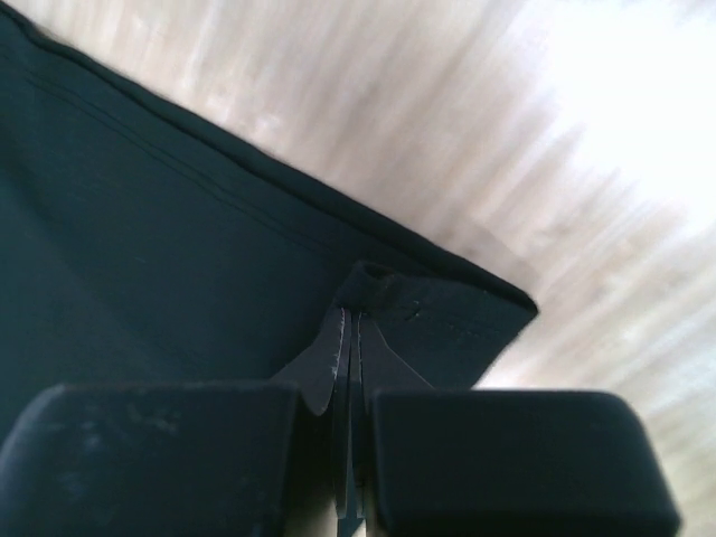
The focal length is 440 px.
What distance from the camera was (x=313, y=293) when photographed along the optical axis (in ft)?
0.695

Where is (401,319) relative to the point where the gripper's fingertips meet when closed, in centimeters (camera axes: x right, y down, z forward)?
(2.1, 0.5, 4.8)

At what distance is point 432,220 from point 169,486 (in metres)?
0.167

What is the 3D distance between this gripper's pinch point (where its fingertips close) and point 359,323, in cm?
2.3

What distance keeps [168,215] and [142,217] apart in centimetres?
1.6

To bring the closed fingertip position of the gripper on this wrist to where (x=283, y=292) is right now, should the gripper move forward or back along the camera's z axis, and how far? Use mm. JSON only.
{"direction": "forward", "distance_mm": 67}

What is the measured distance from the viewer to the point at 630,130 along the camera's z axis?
0.509 feet

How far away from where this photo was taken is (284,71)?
17.9 centimetres

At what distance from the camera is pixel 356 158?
0.609ft

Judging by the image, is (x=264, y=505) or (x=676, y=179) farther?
(x=676, y=179)

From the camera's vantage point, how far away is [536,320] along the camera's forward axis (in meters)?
0.193

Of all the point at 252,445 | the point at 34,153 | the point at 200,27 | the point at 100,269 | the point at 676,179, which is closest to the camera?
the point at 252,445

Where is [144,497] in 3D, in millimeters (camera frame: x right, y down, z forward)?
(-15, 16, 30)

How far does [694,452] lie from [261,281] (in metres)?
0.216

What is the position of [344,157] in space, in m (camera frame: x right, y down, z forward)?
(-0.007, -0.047, 0.187)

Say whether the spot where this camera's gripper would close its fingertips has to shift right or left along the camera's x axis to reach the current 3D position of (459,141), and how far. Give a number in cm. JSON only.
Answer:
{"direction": "right", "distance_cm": 4.2}

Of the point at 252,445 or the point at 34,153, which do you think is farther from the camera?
the point at 34,153

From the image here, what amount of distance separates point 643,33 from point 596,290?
95mm

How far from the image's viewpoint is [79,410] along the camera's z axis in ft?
0.110

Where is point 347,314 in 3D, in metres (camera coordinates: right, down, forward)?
(-0.004, 0.014, 0.136)

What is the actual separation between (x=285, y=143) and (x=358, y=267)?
2.49 inches

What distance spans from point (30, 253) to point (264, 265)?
14.6cm

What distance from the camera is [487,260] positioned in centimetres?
18.8

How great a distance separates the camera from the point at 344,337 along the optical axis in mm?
113

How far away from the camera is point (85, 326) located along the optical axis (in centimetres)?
26.4

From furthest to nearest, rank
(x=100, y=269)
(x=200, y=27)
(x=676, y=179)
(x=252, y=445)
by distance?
(x=100, y=269) → (x=200, y=27) → (x=676, y=179) → (x=252, y=445)

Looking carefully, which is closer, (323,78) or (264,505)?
(264,505)
